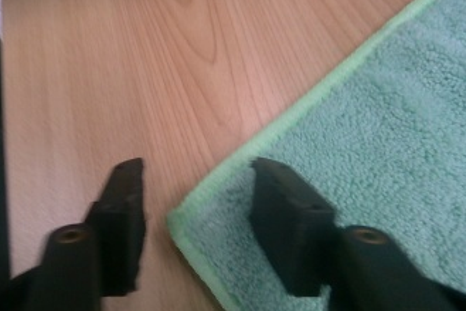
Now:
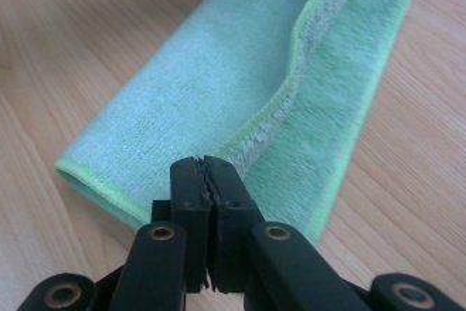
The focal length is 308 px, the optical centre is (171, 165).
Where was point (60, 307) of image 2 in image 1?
on the gripper
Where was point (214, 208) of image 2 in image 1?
on the gripper
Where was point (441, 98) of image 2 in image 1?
out of view
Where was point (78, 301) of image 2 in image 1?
on the gripper
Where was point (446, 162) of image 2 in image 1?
out of view
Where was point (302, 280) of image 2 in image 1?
on the gripper
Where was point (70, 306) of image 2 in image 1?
on the gripper
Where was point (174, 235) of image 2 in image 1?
on the gripper
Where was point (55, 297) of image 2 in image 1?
on the gripper
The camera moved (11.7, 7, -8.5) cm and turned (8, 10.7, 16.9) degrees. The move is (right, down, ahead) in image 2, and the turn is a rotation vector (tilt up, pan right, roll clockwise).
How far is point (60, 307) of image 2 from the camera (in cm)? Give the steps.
Match in image 1: it moves with the camera, so can't triangulate
Depth ≈ 5.4 cm
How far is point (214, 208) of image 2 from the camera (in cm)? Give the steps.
Match in image 1: it moves with the camera, so can't triangulate
Depth ≈ 8.2 cm
